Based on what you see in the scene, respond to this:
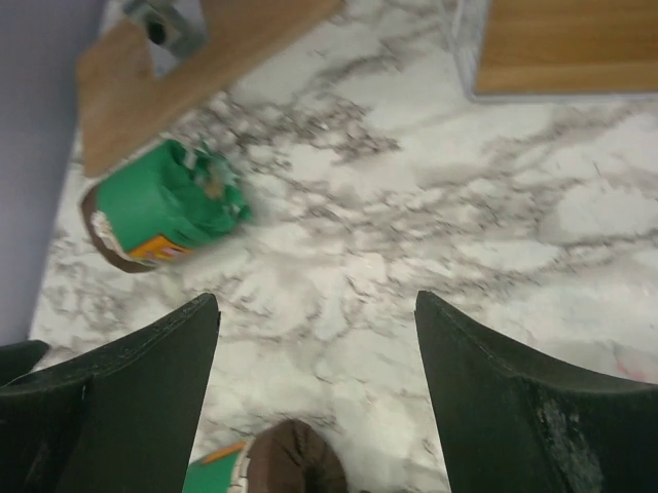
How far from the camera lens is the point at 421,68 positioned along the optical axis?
384 mm

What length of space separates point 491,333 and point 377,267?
27.4cm

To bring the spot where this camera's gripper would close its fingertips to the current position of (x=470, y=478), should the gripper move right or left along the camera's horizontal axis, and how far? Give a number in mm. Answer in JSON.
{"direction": "right", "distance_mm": 38}

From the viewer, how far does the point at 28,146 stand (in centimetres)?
63.3

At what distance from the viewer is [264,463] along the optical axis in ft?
0.972

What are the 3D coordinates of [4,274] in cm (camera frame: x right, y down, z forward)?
(-51.5, 4.1, 62.7)

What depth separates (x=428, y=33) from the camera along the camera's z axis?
15.17 inches

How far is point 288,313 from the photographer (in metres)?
0.412

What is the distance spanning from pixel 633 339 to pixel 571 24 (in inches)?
9.64

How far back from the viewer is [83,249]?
58.8 centimetres

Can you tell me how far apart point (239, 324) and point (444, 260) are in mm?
229

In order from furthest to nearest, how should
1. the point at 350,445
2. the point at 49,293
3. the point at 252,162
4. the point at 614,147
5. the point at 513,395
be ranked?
the point at 49,293, the point at 252,162, the point at 350,445, the point at 614,147, the point at 513,395

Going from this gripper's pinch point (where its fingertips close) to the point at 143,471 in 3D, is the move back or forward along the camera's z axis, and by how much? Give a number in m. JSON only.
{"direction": "back", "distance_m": 0.060}

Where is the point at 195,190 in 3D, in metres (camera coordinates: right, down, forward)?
(-0.139, -0.060, 0.412)

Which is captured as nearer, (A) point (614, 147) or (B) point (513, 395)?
(B) point (513, 395)

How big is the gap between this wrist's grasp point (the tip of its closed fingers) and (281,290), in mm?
276

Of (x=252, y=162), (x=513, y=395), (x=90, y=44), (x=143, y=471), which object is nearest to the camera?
(x=513, y=395)

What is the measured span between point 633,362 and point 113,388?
1.069ft

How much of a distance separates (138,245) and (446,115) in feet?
1.075

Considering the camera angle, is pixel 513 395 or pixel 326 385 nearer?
pixel 513 395

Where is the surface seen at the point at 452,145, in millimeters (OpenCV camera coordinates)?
(108, -92, 359)

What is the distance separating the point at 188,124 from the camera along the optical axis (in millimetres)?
522

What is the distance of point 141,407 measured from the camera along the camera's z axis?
89 mm

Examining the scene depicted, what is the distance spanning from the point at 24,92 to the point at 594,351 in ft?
2.657

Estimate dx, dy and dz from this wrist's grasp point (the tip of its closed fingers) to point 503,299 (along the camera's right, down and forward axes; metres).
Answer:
(0.143, 0.021, 0.172)

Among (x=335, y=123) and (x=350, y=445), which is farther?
(x=335, y=123)

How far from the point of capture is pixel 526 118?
0.333m
